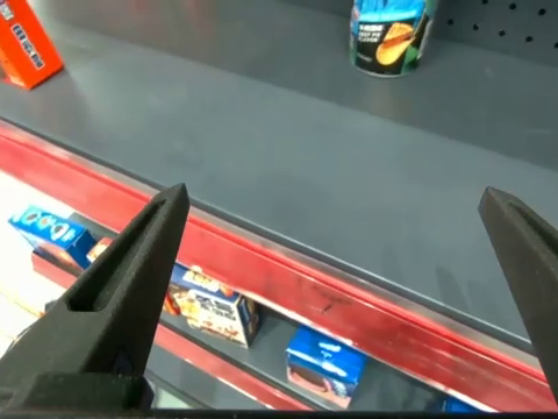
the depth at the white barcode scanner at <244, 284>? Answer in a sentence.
I can't answer that: there isn't a white barcode scanner in the photo.
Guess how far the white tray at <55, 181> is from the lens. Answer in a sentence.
I can't tell, because I don't see any white tray.
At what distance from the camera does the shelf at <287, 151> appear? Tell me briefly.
About 12.2 in.
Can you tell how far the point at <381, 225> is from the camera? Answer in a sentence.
It's roughly 9.8 in from the lens.
